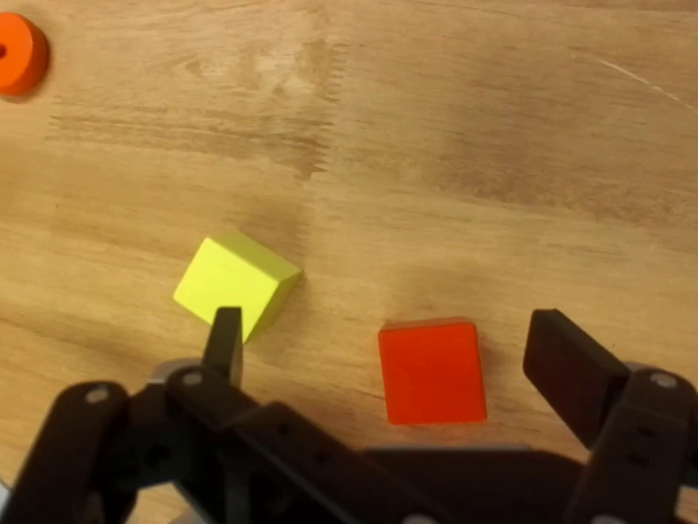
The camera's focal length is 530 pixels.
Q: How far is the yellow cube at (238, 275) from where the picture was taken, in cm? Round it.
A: It's about 20 cm away.
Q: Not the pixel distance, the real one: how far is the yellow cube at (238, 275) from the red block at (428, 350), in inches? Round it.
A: About 3 in apart.
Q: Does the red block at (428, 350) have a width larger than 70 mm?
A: no
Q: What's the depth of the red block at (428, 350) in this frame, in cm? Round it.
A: Roughly 18 cm from the viewpoint.
